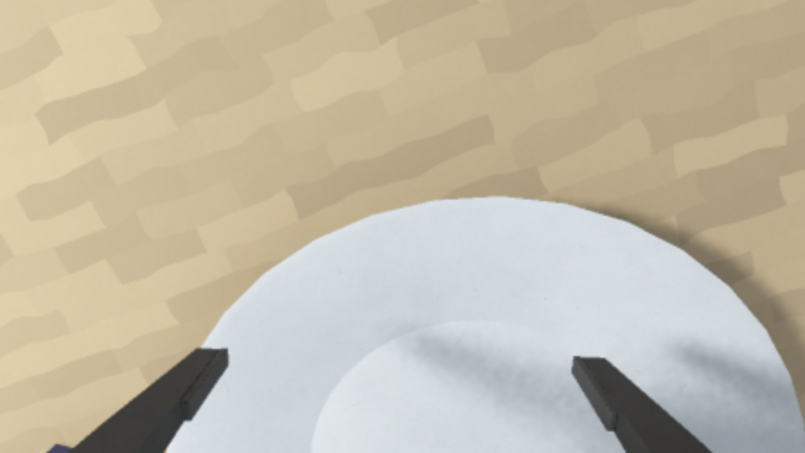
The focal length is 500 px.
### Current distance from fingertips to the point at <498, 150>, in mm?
approx. 74 mm

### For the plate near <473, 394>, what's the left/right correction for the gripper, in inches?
right: 1.0 in

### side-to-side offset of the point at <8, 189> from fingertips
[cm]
left: 12.9 cm

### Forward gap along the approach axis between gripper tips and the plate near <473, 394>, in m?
approx. 0.045 m

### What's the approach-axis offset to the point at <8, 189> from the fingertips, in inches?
approx. 2.1 in

